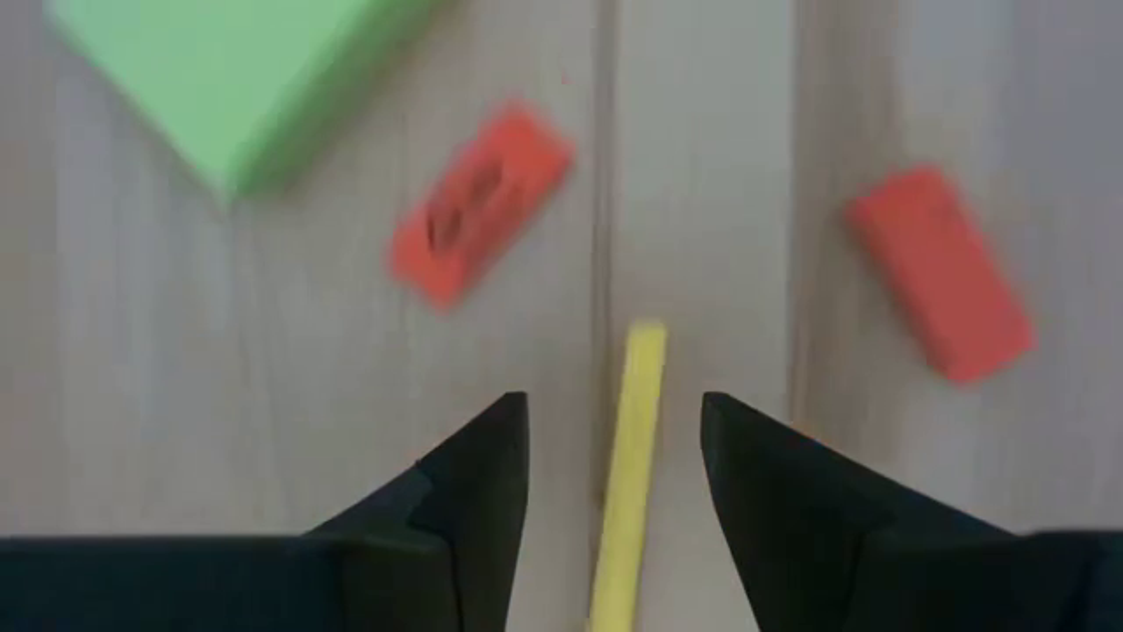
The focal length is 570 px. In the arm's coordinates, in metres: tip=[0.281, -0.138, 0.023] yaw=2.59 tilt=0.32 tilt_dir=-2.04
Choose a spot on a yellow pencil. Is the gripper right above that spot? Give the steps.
Yellow pencil: at (637, 413)
Where the gripper would land: (612, 399)
Gap right in the picture ~ 0.006 m
Gap up in the picture ~ -0.004 m
Picture right, in the arm's axes = (cos(yaw), sin(yaw)) = (cos(2.59), sin(2.59)) = (-0.852, 0.524)
Picture up, in the arm's axes = (-sin(yaw), cos(yaw)) = (-0.524, -0.852)
Move = gap right * picture right + gap up * picture up = 0.006 * (-0.852, 0.524) + (-0.004) * (-0.524, -0.852) = (-0.003, 0.007) m
New position = tip + move = (0.281, -0.138) + (-0.003, 0.007) = (0.278, -0.131) m
Length of the move = sqrt((-0.003)**2 + 0.007**2) = 0.008 m
Lined up (within 0.02 m)? 0.008 < 0.02, so yes
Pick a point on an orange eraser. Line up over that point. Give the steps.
Orange eraser: at (925, 244)
Where the gripper would land: (612, 399)
Gap right in the picture ~ 0.071 m
Gap up in the picture ~ 0.035 m
Picture right, in the arm's axes = (cos(yaw), sin(yaw)) = (cos(2.59), sin(2.59)) = (-0.852, 0.524)
Picture up, in the arm's axes = (-sin(yaw), cos(yaw)) = (-0.524, -0.852)
Move = gap right * picture right + gap up * picture up = 0.071 * (-0.852, 0.524) + 0.035 * (-0.524, -0.852) = (-0.079, 0.007) m
New position = tip + move = (0.281, -0.138) + (-0.079, 0.007) = (0.202, -0.131) m
Length of the move = sqrt((-0.079)**2 + 0.007**2) = 0.079 m
Lined up before the move (within 0.02 m)? 0.079 >= 0.02, so no
